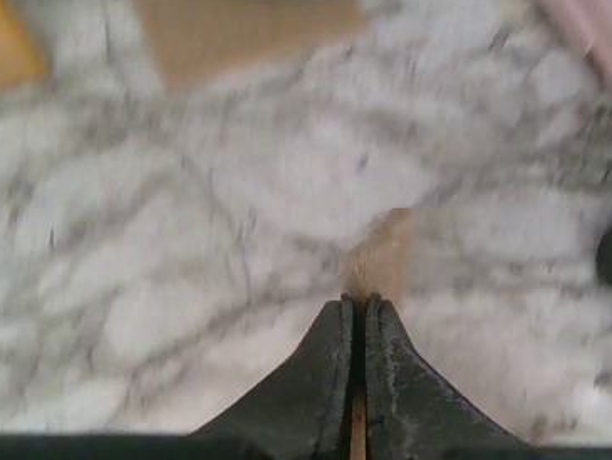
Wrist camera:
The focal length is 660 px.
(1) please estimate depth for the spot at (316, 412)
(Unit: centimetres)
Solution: 8 centimetres.
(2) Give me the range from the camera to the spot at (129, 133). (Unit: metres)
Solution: 0.45 metres.
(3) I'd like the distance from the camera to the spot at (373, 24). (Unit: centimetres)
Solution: 48 centimetres.
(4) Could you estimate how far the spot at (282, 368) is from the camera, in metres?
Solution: 0.10 metres.
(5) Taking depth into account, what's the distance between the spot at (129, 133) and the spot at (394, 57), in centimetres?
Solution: 19 centimetres.
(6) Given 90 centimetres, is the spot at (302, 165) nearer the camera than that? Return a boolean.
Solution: True
